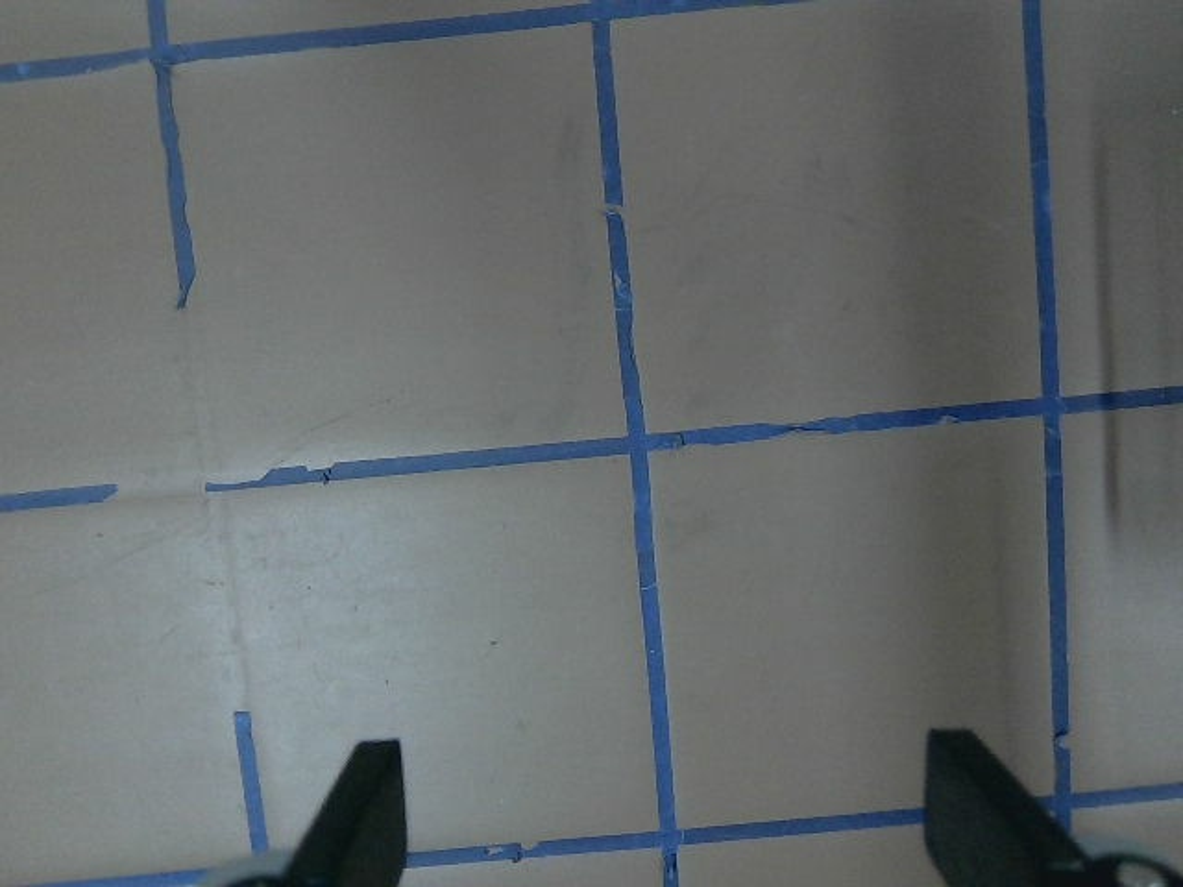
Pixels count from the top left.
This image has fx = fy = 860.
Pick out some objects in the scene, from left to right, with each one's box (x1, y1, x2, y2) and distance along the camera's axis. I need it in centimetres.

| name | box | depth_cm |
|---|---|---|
| blue tape | [0, 484, 118, 514] | 49.6 |
| blue tape | [0, 48, 150, 83] | 47.2 |
| blue tape | [146, 0, 196, 309] | 48.2 |
| blue tape | [235, 711, 268, 854] | 51.4 |
| blue tape | [407, 843, 525, 869] | 51.7 |
| blue tape | [525, 832, 664, 859] | 51.6 |
| blue tape | [684, 808, 924, 844] | 51.4 |
| blue tape | [1065, 386, 1183, 414] | 48.9 |
| blue tape | [1072, 784, 1183, 809] | 51.3 |

